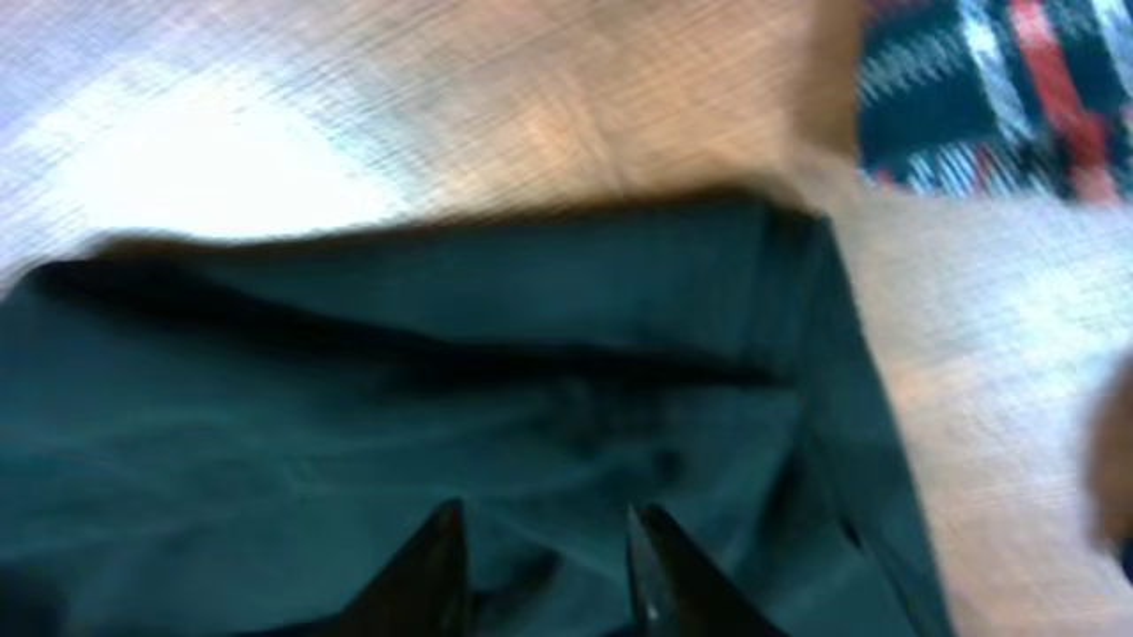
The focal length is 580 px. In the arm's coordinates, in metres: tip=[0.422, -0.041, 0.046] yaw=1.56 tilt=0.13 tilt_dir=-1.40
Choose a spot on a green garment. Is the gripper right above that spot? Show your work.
Green garment: pixel (560, 368)
Going straight down, the gripper lands at: (590, 366)
Error right in the image ≈ -0.008 m
Error up in the image ≈ -0.002 m
Image right, in the arm's axes = (cos(yaw), sin(yaw)) = (cos(1.56), sin(1.56)) = (0.011, 1.000)
Image up, in the arm's axes = (-sin(yaw), cos(yaw)) = (-1.000, 0.011)
Move = error right × image right + error up × image up = -0.008 × (0.011, 1.000) + (-0.002) × (-1.000, 0.011) = (0.002, -0.008) m
Target = tip + move = (0.422, -0.041) + (0.002, -0.008) = (0.424, -0.049) m
Length of the move = √(0.002² + (-0.008)²) = 0.008 m
Lined up (within 0.02 m)? 0.008 < 0.02, so yes
